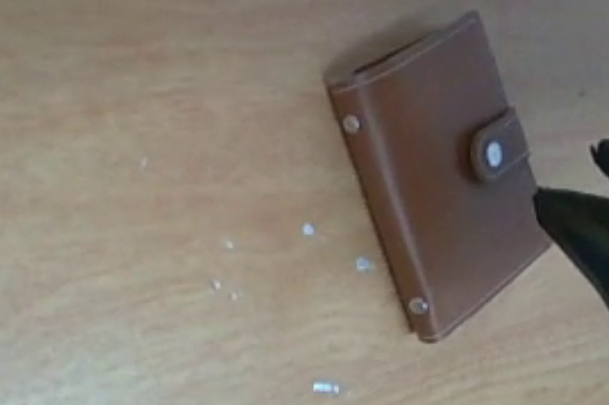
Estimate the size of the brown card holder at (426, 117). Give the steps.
Physical span ≈ 10.5 cm
Edge pixels: (403, 48), (490, 298)
Apparent span = √((490 − 403)² + (298 − 48)²) = 265 px
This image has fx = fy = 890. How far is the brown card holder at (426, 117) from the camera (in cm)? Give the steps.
Depth = focal length × physical span ÷ apparent span = 890 × 10.5 ÷ 265 = 35.3 cm
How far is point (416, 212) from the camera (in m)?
0.33
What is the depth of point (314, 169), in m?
0.31
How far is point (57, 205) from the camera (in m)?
0.25
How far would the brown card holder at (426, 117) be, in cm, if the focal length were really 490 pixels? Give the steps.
Depth = focal length × physical span ÷ apparent span = 490 × 10.5 ÷ 265 = 19.4 cm
